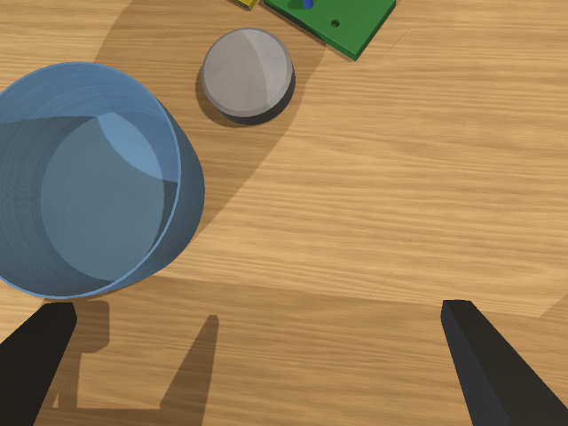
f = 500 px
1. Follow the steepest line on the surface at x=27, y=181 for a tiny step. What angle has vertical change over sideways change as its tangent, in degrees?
81°.
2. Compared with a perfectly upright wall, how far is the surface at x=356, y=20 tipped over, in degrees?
90°.
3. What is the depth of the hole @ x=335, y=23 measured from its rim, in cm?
0.8 centimeters.
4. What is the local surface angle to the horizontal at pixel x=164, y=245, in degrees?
87°.
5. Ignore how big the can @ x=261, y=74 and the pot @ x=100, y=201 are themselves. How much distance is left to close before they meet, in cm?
3.6 centimeters.
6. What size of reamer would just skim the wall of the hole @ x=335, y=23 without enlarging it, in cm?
0.8 centimeters.
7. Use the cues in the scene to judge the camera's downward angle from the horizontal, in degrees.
79°.
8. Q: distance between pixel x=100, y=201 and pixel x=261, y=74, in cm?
20.1 centimeters.
